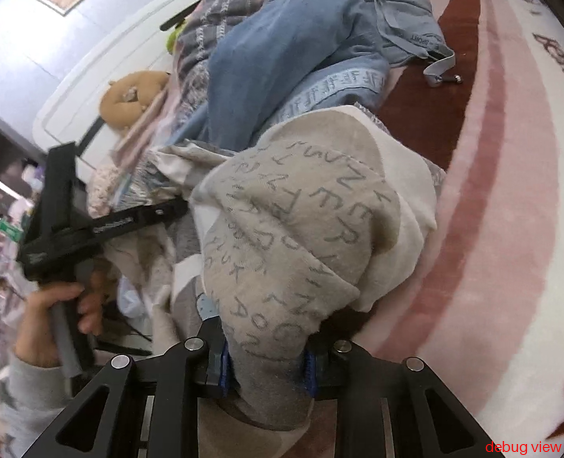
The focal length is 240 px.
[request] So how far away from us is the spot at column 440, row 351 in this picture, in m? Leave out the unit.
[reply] 0.078
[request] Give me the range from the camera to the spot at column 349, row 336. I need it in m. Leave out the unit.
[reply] 0.106
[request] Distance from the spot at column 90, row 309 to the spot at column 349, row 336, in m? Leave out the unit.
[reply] 0.204
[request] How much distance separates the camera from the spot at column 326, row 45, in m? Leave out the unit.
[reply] 0.156
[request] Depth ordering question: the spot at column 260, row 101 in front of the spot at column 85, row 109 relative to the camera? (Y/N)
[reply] Y
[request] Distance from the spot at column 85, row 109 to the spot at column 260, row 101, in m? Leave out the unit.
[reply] 1.217
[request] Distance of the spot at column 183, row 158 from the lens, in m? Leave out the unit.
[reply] 0.195
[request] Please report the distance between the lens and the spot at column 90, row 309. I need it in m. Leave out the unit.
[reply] 0.154
